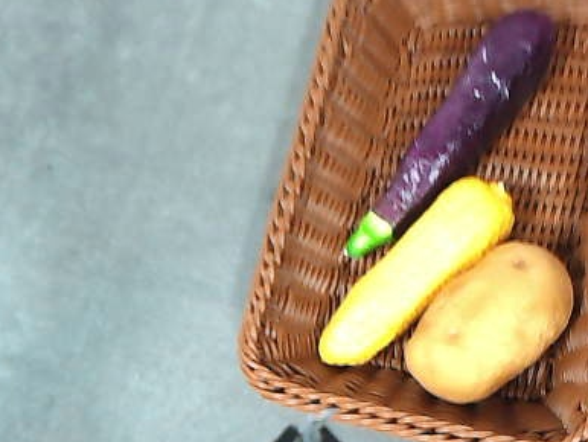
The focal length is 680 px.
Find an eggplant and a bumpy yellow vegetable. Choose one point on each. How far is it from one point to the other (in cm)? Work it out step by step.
Eggplant: at (468, 108), depth ≈ 37.6 cm
Bumpy yellow vegetable: at (418, 269), depth ≈ 36.1 cm
Difference in the image plane ≈ 9.3 cm
Depth difference = 37.6 - 36.1 = 1.5 cm
Total distance = sqrt(difference in the image plane^2 + depth difference^2) = sqrt(9.3^2 + 1.5^2) = 9.4 cm
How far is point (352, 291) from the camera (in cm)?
37.8
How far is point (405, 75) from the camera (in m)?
0.44
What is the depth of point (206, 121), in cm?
49.0
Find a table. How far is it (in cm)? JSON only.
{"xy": [14, 172], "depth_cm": 53.4}
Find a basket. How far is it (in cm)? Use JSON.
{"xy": [288, 272], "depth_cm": 38.4}
